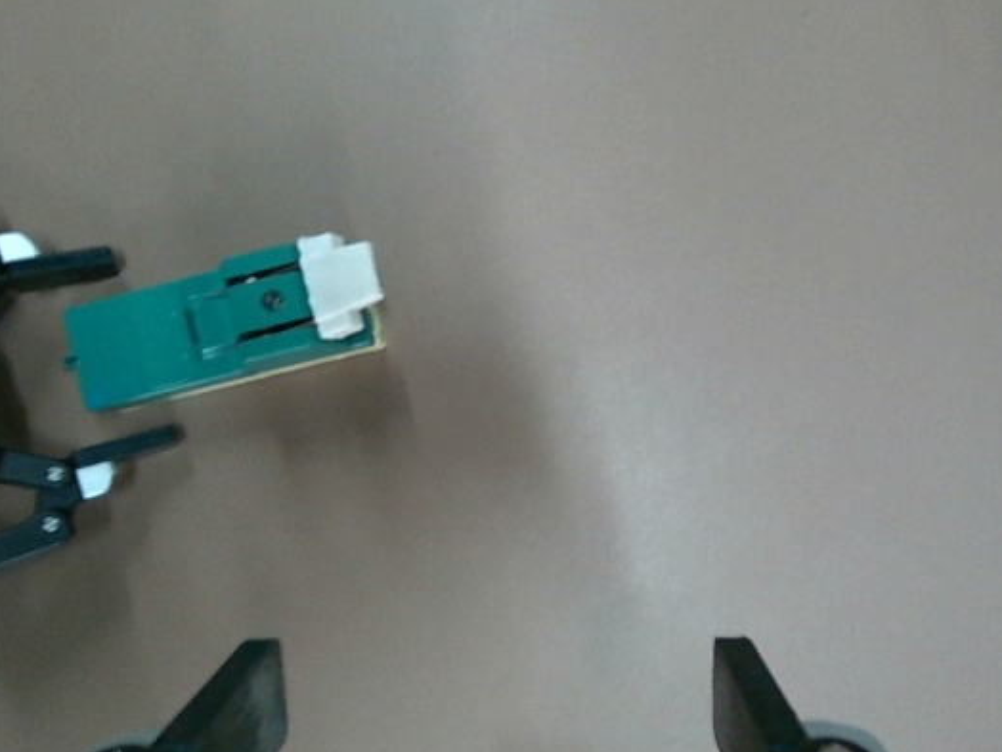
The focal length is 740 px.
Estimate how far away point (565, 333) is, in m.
0.330
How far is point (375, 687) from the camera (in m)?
0.327
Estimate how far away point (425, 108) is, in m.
0.329
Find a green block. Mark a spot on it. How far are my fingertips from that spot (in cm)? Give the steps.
Where the fingertips would meet: at (495, 664), depth ≈ 16.4 cm
Green block: at (236, 324), depth ≈ 28.3 cm
Forward = object depth - fingertip depth = 28.3 - 16.4 = 11.9 cm
Right of the fingertips ≈ -10.7 cm
Down from the fingertips ≈ -8.7 cm
Straight-line distance = √(forward² + right² + down²) = √(11.9² + (-10.7)² + (-8.7)²) = 18.2 cm
